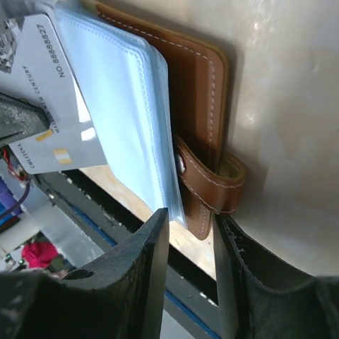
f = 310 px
Query: How much is the distance from the point at (217, 150) to the whitish card @ (44, 92)? Answer in a sentence.
Result: The point at (217, 150) and the whitish card @ (44, 92) are 0.104 m apart.
Query: Estimate depth: the whitish card @ (44, 92). Answer in a sentence.
Result: Looking through the camera, the whitish card @ (44, 92) is about 0.165 m away.
Query: What's the depth to the point at (124, 249)? Answer in a sentence.
Result: The camera is separated from the point at (124, 249) by 0.095 m.
